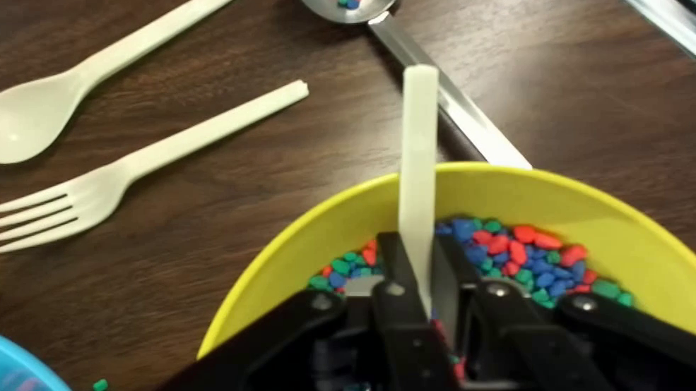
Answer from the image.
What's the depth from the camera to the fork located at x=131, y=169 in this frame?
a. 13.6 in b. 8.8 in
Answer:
b
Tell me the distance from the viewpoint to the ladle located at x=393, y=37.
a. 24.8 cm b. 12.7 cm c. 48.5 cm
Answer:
a
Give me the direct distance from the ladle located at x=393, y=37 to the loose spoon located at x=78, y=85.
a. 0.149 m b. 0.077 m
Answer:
a
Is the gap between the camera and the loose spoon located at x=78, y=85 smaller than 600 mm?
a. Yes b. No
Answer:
a
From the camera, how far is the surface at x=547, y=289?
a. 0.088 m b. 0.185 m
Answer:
b
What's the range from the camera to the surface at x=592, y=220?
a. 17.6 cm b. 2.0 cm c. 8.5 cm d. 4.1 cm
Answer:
a
